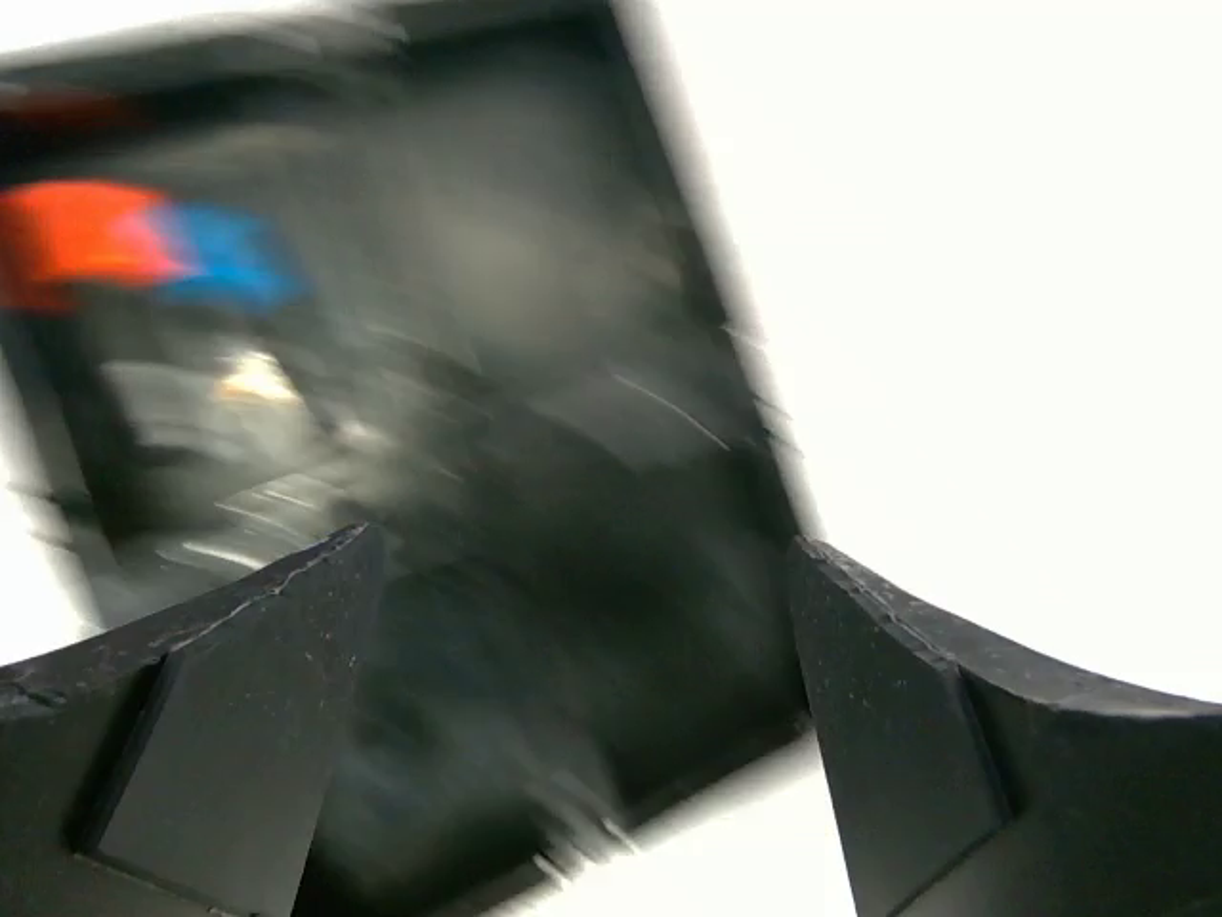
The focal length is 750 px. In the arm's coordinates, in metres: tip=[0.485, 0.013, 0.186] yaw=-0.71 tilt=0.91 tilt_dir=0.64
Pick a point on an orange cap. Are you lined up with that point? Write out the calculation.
Orange cap: at (77, 230)
Going straight down, the gripper lands at: (487, 505)
Offset right in the image: about -0.152 m
Offset up in the image: about 0.103 m
Image right, in the arm's axes = (cos(yaw), sin(yaw)) = (cos(-0.71), sin(-0.71)) = (0.758, -0.652)
Image up, in the arm's axes = (-sin(yaw), cos(yaw)) = (0.652, 0.758)
Move = offset right * image right + offset up * image up = -0.152 * (0.758, -0.652) + 0.103 * (0.652, 0.758) = (-0.048, 0.177) m
New position = tip + move = (0.485, 0.013) + (-0.048, 0.177) = (0.437, 0.190) m
Length of the move = sqrt((-0.048)^2 + 0.177^2) = 0.183 m
Lined up (within 0.02 m)? 0.183 >= 0.02, so no
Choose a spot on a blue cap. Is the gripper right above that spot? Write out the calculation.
Blue cap: at (233, 258)
Going straight down, the gripper lands at: (487, 505)
Offset right in the image: about -0.098 m
Offset up in the image: about 0.096 m
Image right, in the arm's axes = (cos(yaw), sin(yaw)) = (cos(-0.71), sin(-0.71)) = (0.758, -0.652)
Image up, in the arm's axes = (-sin(yaw), cos(yaw)) = (0.652, 0.758)
Move = offset right * image right + offset up * image up = -0.098 * (0.758, -0.652) + 0.096 * (0.652, 0.758) = (-0.012, 0.137) m
New position = tip + move = (0.485, 0.013) + (-0.012, 0.137) = (0.473, 0.150) m
Length of the move = sqrt((-0.012)^2 + 0.137^2) = 0.138 m
Lined up (within 0.02 m)? 0.138 >= 0.02, so no
